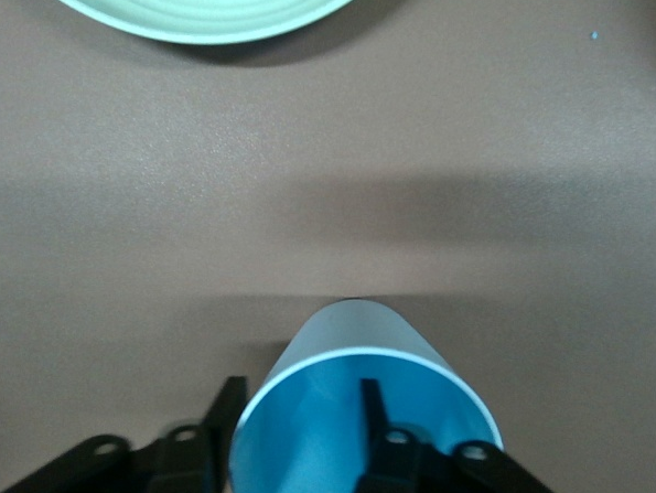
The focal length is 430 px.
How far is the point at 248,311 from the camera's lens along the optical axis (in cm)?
19.6

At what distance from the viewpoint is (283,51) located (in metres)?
0.178

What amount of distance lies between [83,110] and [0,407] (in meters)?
0.150

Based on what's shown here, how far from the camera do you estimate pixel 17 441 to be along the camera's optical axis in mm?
210

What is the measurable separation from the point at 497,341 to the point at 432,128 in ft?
0.330

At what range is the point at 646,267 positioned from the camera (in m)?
0.188

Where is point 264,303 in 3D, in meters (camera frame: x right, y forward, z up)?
(-0.029, 0.195, -0.026)

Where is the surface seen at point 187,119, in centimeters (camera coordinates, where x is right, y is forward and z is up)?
(-6.0, 18.3, 5.4)

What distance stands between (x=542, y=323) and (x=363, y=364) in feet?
0.277

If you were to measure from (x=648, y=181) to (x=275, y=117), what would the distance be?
16.3cm

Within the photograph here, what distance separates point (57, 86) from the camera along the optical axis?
0.599 feet

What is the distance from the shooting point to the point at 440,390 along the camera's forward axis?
0.168 m

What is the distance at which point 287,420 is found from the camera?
180 millimetres

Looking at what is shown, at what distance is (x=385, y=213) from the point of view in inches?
7.38

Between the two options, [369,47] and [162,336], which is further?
[162,336]

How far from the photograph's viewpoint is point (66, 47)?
18.0cm

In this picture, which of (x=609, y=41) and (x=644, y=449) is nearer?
(x=609, y=41)

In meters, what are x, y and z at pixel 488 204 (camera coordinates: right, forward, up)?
(0.070, 0.186, 0.018)

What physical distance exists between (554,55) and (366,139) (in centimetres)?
8.4

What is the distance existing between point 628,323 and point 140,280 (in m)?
0.224

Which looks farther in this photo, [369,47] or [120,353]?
[120,353]
